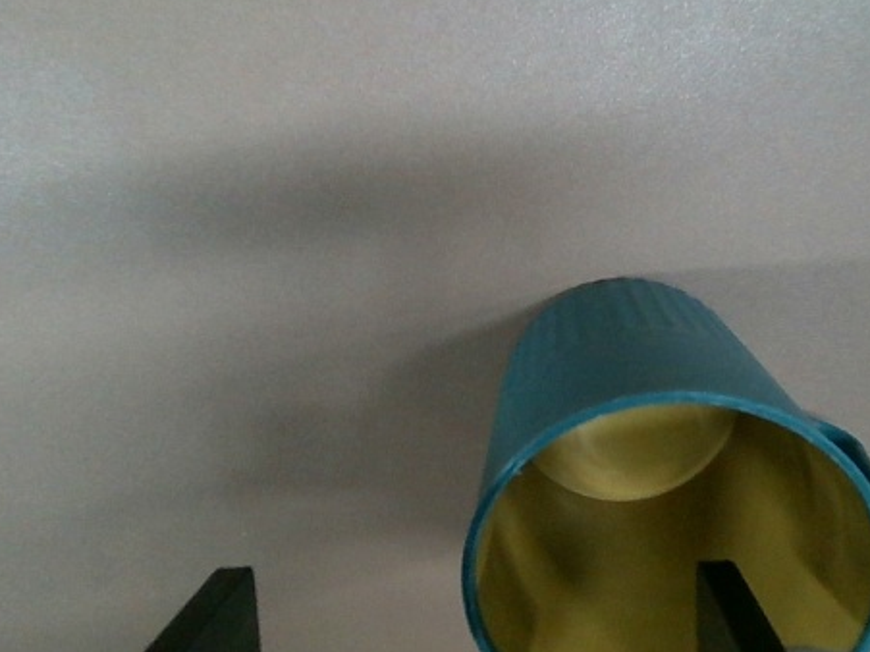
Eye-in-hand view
Input: Do I correct left or right to get aligned with the teal cup?
Output: Right
Input: Depth estimate for the teal cup, please.
Output: 9.0in
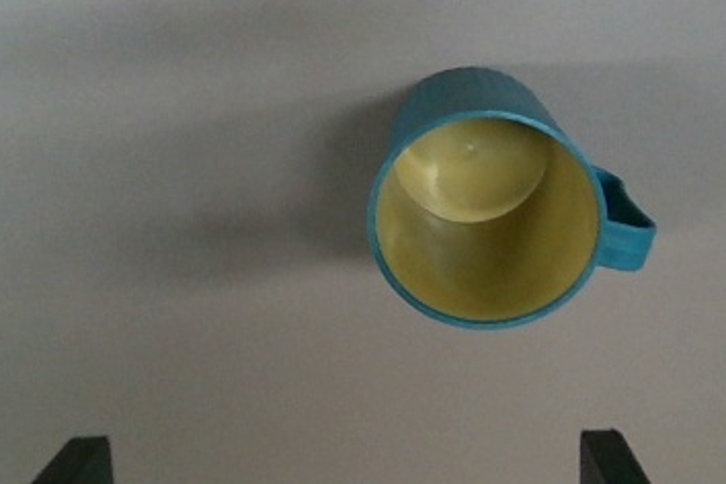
Input: Do I correct left or right to get aligned with the cup?
Output: Right
Input: Depth estimate for the cup, please.
Output: 14.4in
